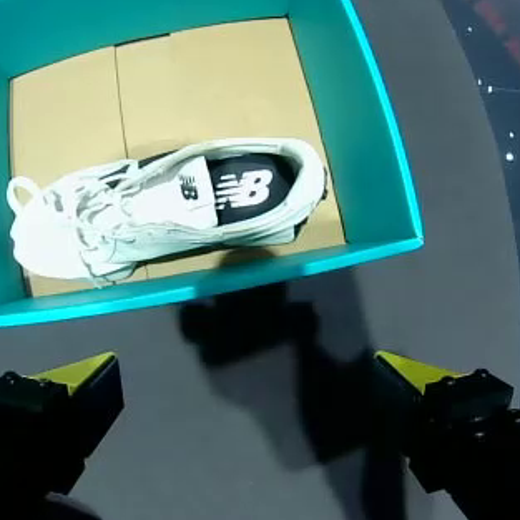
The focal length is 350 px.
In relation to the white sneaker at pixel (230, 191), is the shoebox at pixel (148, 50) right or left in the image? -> Left
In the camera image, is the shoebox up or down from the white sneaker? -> Up
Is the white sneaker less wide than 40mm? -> No
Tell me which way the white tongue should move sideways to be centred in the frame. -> Right
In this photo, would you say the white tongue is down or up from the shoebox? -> Down
